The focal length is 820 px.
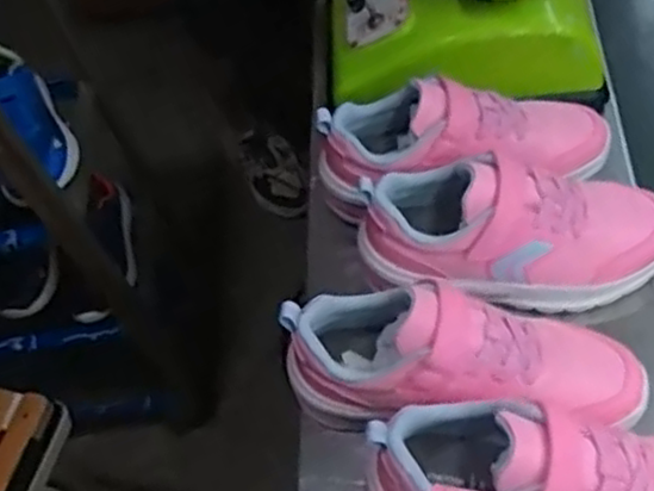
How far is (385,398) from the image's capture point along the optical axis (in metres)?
0.51

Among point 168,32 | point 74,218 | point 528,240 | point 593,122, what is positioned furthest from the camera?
point 168,32

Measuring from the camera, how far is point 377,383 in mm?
508

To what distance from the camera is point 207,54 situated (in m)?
1.56

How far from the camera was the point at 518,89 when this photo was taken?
68.9 centimetres

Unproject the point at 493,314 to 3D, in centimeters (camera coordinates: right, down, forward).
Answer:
(10.3, 4.2, 51.2)

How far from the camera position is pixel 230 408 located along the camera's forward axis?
1346 mm

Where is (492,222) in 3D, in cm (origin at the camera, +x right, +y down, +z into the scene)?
(11.1, -1.6, 55.0)

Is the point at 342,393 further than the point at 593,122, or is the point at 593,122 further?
the point at 593,122

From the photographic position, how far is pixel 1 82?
2.947 feet

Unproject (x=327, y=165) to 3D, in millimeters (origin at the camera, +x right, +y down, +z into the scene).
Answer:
(0, -64, 650)

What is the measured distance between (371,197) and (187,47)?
42.25 inches

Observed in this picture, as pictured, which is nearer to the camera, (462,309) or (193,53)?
(462,309)

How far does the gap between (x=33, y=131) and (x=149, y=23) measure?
26.15 inches

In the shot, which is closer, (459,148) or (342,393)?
(342,393)

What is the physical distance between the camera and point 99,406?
1.31 metres

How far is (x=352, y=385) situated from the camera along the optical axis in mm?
516

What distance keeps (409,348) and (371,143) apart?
0.708 feet

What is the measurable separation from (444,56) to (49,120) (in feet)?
1.63

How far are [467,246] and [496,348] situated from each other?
3.27 inches

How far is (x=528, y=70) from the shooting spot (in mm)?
678

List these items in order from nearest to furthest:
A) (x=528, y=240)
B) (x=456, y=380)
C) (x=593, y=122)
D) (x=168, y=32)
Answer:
(x=456, y=380) → (x=528, y=240) → (x=593, y=122) → (x=168, y=32)

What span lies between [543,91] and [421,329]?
294mm
